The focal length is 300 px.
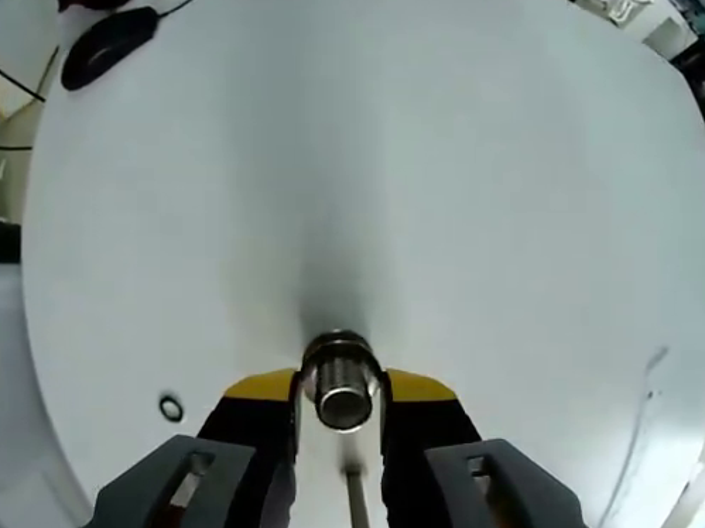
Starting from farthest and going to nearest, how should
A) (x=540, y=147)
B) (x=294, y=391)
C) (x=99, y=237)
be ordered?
(x=540, y=147) > (x=99, y=237) > (x=294, y=391)

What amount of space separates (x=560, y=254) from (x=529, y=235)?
3.1 centimetres

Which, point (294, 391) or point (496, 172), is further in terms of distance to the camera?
point (496, 172)

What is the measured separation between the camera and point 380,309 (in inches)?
6.17

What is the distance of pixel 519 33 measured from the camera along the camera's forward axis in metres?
0.178

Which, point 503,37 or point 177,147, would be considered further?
point 503,37

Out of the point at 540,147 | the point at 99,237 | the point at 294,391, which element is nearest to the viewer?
the point at 294,391

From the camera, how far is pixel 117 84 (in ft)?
0.497

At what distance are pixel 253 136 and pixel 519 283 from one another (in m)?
0.182

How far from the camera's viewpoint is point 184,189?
152 millimetres

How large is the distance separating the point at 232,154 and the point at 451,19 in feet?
0.670

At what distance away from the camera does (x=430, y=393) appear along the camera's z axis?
0.295 ft

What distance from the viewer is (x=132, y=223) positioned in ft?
0.488

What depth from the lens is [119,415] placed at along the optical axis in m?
0.140

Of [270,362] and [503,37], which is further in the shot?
[503,37]

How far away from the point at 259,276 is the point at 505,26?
287mm

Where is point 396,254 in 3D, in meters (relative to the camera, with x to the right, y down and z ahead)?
(0.023, -0.005, 0.159)

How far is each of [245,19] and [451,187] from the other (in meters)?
0.198

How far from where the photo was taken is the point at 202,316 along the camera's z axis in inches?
5.88

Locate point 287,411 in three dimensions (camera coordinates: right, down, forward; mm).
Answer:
(-17, 42, 76)

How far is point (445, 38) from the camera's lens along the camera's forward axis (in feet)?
0.560

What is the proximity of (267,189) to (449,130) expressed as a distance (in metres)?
0.116

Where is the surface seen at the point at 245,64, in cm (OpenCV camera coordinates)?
(-7.0, -13.4, 15.9)
